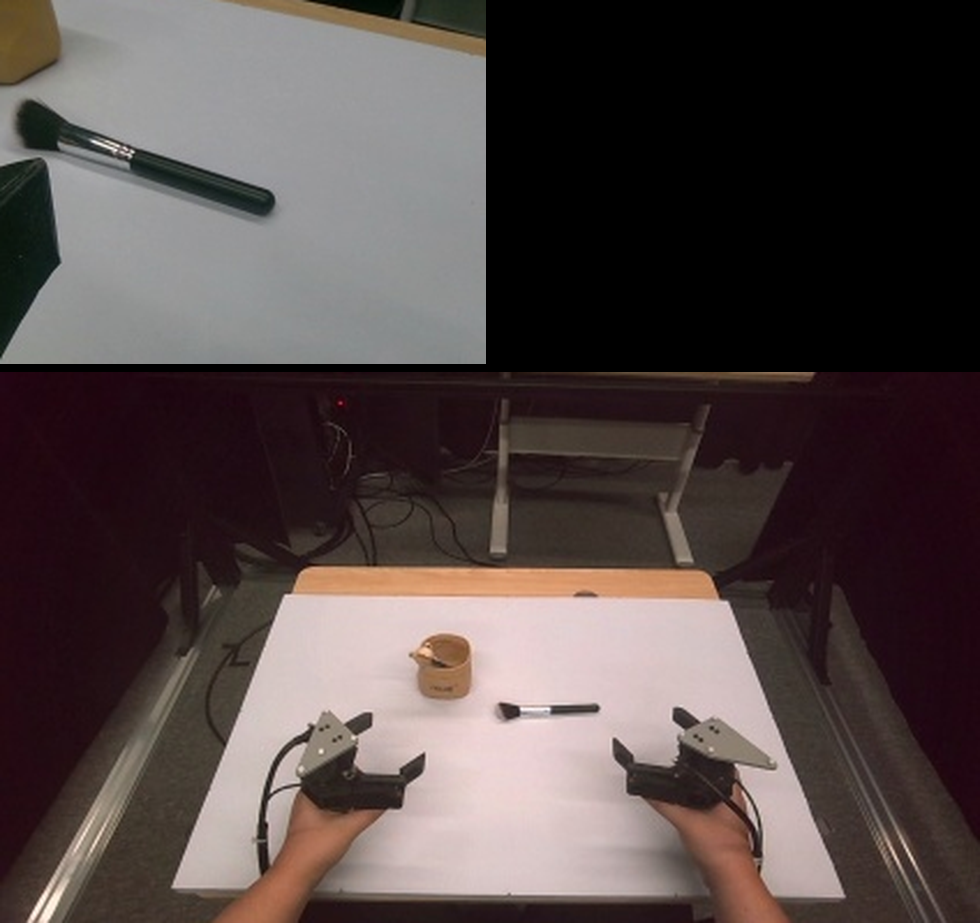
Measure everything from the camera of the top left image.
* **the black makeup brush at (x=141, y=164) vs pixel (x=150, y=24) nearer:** the black makeup brush at (x=141, y=164)
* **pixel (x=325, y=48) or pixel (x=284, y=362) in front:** pixel (x=284, y=362)
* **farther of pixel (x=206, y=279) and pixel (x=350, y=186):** pixel (x=350, y=186)
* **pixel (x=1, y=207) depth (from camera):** 70 millimetres
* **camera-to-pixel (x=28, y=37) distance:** 291 millimetres
